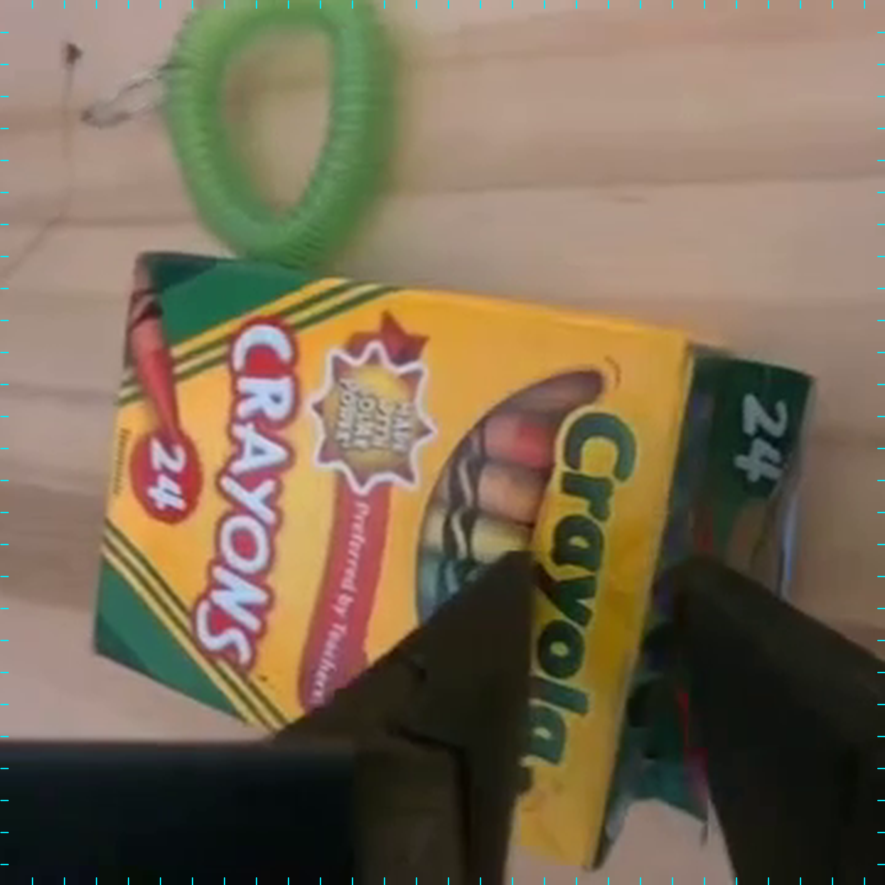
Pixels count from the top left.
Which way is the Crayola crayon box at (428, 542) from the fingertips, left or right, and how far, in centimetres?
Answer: 2.6 centimeters left
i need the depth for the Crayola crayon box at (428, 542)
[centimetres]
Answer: 10.4 centimeters
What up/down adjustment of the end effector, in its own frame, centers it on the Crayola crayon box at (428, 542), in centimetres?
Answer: 0.8 centimeters up
